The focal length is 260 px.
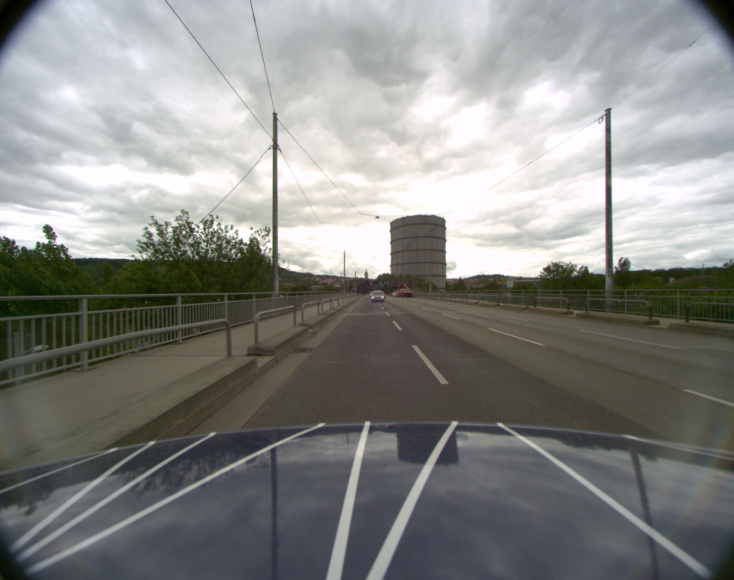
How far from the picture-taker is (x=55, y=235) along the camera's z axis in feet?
46.1

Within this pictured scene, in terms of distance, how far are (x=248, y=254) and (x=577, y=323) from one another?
16586 millimetres

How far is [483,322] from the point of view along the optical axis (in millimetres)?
11842

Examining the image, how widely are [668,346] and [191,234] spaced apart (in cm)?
1875

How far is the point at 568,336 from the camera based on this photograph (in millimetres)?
8429

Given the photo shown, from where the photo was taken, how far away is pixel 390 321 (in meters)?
13.0

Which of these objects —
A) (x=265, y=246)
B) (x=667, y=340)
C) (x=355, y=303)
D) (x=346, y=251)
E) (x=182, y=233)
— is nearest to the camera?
(x=667, y=340)

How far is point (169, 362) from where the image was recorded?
18.2ft

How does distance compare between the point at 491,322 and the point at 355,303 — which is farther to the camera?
the point at 355,303

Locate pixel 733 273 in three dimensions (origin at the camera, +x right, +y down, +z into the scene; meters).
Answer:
(24.97, -1.30, 17.61)

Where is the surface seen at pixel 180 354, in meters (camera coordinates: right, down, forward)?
(-4.54, 1.49, 6.22)

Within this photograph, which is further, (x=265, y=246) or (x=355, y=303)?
(x=355, y=303)

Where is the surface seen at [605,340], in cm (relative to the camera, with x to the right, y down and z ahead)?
(719, 144, 784)

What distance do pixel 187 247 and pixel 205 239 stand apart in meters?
0.88

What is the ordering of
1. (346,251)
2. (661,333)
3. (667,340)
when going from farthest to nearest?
(346,251)
(661,333)
(667,340)

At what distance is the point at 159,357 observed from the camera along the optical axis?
595 cm

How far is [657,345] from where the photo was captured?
280 inches

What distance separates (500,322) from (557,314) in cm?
539

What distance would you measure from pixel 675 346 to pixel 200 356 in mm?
12428

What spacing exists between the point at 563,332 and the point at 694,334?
12.2 feet

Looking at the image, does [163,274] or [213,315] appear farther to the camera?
[163,274]

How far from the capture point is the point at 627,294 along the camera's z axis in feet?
44.8

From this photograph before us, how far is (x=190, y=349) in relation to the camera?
675 centimetres
